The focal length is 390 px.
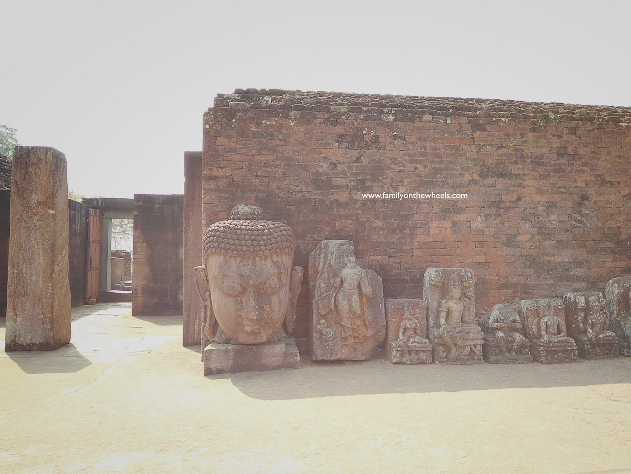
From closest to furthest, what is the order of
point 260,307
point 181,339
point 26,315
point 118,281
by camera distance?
point 260,307 → point 26,315 → point 181,339 → point 118,281

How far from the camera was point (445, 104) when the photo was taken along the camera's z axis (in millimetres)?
6223

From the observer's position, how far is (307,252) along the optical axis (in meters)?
5.51

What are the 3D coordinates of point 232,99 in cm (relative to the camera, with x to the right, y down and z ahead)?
(-120, -198, 567)

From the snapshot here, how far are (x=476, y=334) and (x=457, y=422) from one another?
1.96m

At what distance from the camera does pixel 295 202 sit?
552cm

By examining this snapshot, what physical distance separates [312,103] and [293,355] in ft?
11.8

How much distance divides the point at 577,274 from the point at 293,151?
15.4 ft

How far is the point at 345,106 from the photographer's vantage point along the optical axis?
5.82 metres

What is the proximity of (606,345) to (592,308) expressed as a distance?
1.56 ft

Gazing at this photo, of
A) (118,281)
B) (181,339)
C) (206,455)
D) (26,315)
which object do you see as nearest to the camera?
(206,455)

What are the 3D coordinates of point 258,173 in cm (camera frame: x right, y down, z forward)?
(-79, -87, 543)

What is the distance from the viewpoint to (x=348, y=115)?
5.73 m

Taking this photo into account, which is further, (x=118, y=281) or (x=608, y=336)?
(x=118, y=281)

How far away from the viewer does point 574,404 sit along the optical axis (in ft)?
11.2

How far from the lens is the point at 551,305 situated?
16.8 feet

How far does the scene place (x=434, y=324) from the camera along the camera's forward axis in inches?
194

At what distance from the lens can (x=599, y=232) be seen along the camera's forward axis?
6137 mm

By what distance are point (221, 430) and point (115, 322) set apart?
6069 mm

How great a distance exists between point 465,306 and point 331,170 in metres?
2.55

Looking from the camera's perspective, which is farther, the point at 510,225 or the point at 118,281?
the point at 118,281

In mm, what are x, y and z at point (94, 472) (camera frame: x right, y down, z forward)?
(-1309, 1393, 2328)

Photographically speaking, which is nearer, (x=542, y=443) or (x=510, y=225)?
(x=542, y=443)
